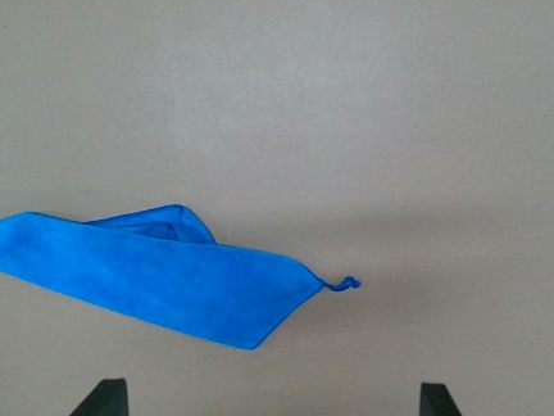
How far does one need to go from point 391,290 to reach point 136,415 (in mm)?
327

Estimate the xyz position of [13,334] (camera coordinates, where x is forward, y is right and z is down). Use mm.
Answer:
(575, -296, 142)

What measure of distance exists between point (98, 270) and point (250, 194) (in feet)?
0.618

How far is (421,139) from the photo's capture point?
525mm

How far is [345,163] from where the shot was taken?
0.533 m

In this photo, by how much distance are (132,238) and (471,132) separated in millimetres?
384

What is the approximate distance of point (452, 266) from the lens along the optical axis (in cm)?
54.1

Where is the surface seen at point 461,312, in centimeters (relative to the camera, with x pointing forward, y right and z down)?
(54.7, 20.8, 11.8)

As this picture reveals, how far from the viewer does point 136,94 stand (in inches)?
21.04

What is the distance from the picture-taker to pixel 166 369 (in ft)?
1.876

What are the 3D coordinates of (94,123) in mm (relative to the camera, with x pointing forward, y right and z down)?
(541, -193, -89)

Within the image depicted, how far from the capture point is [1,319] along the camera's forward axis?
57.4cm

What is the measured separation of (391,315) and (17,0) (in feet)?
1.704

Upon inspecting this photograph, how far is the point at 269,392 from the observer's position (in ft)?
1.867

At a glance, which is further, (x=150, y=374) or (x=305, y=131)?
(x=150, y=374)

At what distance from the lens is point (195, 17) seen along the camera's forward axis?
52.1 centimetres

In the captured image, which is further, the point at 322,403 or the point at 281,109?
the point at 322,403

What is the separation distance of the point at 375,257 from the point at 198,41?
0.977 ft

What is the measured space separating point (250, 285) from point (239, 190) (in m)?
0.106

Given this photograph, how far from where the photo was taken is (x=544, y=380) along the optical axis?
0.551 m
